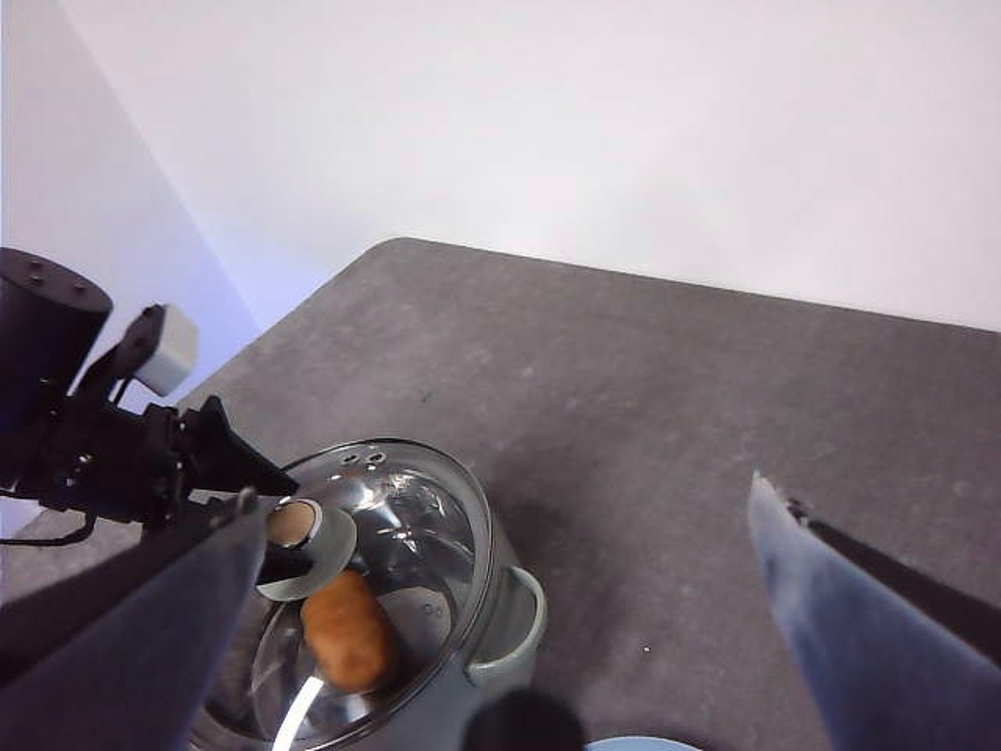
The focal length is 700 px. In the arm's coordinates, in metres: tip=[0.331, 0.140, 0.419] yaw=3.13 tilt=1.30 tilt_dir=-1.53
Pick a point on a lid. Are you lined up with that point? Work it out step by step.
Lid: pixel (418, 512)
Spot straight below the gripper: below the image
Offset right in the image ≈ -0.131 m
Offset up in the image ≈ 0.281 m
Image right, in the arm's axes = (cos(yaw), sin(yaw)) = (cos(3.13), sin(3.13)) = (-1.000, 0.012)
Image up, in the arm's axes = (-sin(yaw), cos(yaw)) = (-0.012, -1.000)
Move = offset right * image right + offset up * image up = -0.131 * (-1.000, 0.012) + 0.281 * (-0.012, -1.000) = (0.128, -0.283) m
Target = tip + move = (0.331, 0.140) + (0.128, -0.283) = (0.459, -0.143) m
Length of the move = sqrt(0.128^2 + (-0.283)^2) = 0.311 m
Lined up (within 0.02 m)? 0.311 >= 0.02, so no
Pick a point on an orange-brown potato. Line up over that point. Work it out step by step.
Orange-brown potato: pixel (349, 632)
Spot straight below the gripper: below the image
Offset right in the image ≈ -0.166 m
Offset up in the image ≈ 0.180 m
Image right, in the arm's axes = (cos(yaw), sin(yaw)) = (cos(3.13), sin(3.13)) = (-1.000, 0.012)
Image up, in the arm's axes = (-sin(yaw), cos(yaw)) = (-0.012, -1.000)
Move = offset right * image right + offset up * image up = -0.166 * (-1.000, 0.012) + 0.180 * (-0.012, -1.000) = (0.164, -0.182) m
Target = tip + move = (0.331, 0.140) + (0.164, -0.182) = (0.495, -0.042) m
Length of the move = sqrt(0.164^2 + (-0.182)^2) = 0.245 m
Already lined up (within 0.02 m)? 0.245 >= 0.02, so no
